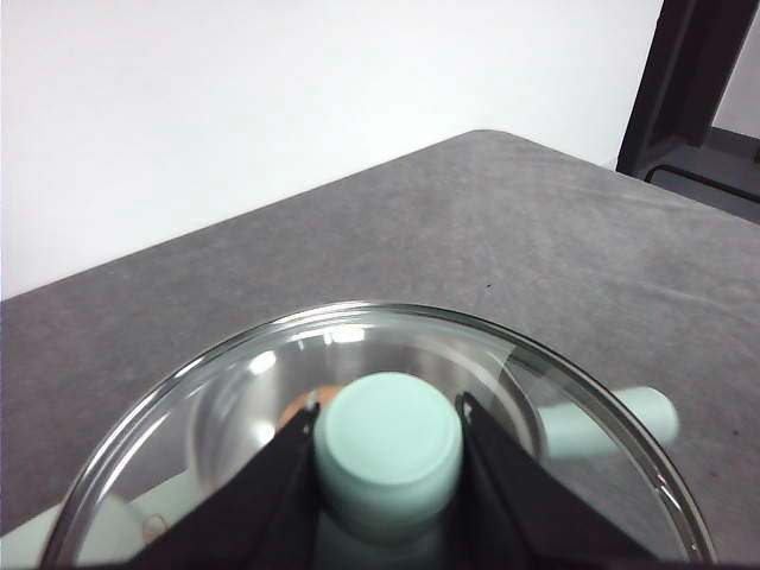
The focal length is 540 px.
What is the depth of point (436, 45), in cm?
76.8
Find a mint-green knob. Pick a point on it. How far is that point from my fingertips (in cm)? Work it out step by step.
Where the fingertips would meet: pixel (393, 414), depth ≈ 12.3 cm
Mint-green knob: pixel (388, 432), depth ≈ 10.6 cm
Ahead = object depth - fingertip depth = 10.6 - 12.3 = -1.7 cm
Right of the fingertips ≈ -0.1 cm
Down from the fingertips ≈ -0.1 cm
Total distance = √(ahead² + right² + down²) = √((-1.7)² + (-0.1)² + (-0.1)²) = 1.7 cm
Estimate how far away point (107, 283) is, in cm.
53.5
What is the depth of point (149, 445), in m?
0.157
